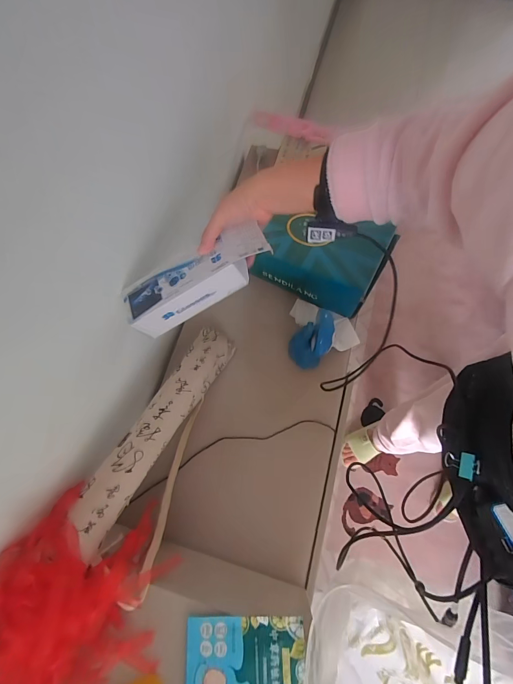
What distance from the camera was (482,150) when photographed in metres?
0.227

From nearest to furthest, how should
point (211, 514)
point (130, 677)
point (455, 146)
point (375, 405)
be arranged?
1. point (455, 146)
2. point (130, 677)
3. point (211, 514)
4. point (375, 405)

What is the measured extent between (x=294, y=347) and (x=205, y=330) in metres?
0.212

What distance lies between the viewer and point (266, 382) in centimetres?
71.6

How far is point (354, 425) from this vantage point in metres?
1.285

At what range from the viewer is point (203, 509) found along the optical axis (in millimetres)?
635

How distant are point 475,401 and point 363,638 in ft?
2.035

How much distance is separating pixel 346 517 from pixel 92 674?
3.324 ft

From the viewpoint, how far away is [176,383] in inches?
24.45

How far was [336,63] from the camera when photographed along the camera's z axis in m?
1.038

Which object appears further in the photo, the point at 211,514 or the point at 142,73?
the point at 211,514

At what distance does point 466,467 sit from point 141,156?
0.691 m

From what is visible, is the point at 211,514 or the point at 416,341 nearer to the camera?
the point at 211,514

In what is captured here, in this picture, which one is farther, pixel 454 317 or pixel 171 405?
pixel 454 317

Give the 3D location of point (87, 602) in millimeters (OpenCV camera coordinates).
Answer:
(-211, 326, 390)

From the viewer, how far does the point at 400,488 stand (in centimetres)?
118.5

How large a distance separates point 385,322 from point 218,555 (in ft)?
3.674

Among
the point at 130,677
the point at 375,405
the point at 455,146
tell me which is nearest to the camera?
the point at 455,146

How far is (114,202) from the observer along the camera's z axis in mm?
616

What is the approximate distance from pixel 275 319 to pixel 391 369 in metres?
0.798

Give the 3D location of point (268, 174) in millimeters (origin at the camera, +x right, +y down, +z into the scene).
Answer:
(16, -225, 421)

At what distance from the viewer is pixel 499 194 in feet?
0.645

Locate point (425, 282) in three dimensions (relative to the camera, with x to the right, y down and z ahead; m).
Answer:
(0.779, -0.272, 1.435)
